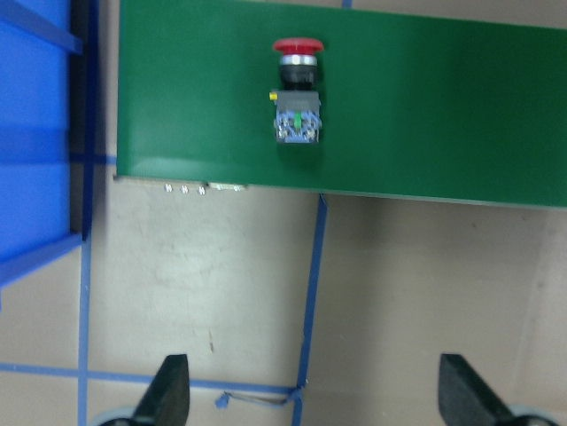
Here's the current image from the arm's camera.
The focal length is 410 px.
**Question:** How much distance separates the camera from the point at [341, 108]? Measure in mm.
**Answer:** 343

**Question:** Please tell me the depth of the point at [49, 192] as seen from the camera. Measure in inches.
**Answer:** 14.9

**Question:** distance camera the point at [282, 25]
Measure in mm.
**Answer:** 332

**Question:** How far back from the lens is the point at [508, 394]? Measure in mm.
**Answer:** 463

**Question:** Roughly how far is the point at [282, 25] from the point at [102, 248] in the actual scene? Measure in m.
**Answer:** 0.283

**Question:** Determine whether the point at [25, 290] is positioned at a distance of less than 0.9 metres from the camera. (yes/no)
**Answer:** yes

